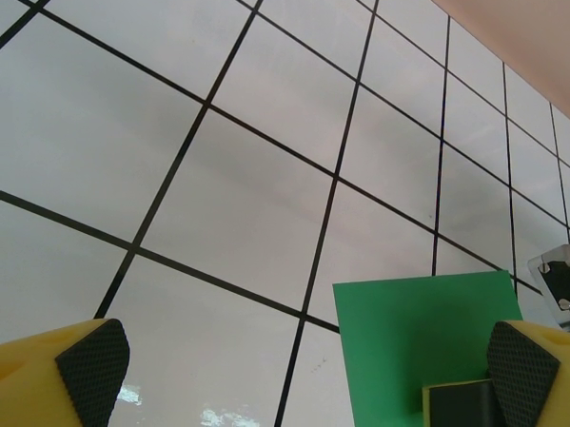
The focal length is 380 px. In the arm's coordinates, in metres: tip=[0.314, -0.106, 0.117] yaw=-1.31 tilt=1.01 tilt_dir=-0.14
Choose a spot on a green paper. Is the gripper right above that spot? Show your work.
Green paper: at (413, 332)
Going straight down, the gripper lands at: (186, 354)
Offset right in the picture ≈ 0.150 m
Offset up in the picture ≈ 0.018 m
Picture right, in the arm's axes = (cos(yaw), sin(yaw)) = (cos(-1.31), sin(-1.31)) = (0.258, -0.966)
Picture up, in the arm's axes = (-sin(yaw), cos(yaw)) = (0.966, 0.258)
Move = offset right · picture right + offset up · picture up = 0.150 · (0.258, -0.966) + 0.018 · (0.966, 0.258) = (0.056, -0.140) m
Goal = tip + move = (0.314, -0.106) + (0.056, -0.140) = (0.370, -0.246) m
Distance to move = √(0.056² + (-0.140)²) = 0.151 m
Lined up (within 0.02 m)? 0.151 ≥ 0.02, so no
